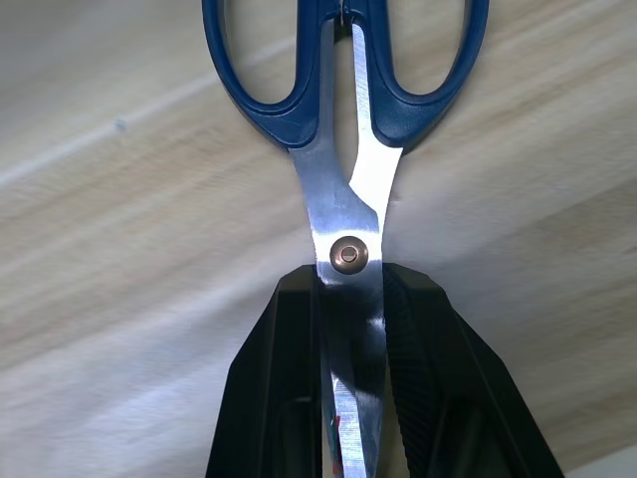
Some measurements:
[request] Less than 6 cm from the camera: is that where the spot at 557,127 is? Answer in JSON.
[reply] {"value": false}
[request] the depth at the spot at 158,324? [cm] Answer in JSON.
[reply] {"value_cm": 11.2}
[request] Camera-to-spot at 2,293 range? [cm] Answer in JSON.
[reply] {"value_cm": 12.1}
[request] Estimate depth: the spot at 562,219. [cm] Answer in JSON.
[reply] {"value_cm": 10.2}
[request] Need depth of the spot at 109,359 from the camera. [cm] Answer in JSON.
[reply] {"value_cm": 11.3}
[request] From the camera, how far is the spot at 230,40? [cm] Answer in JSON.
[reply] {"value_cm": 11.8}
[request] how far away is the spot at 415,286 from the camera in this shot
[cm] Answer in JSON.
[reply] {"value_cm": 8.3}
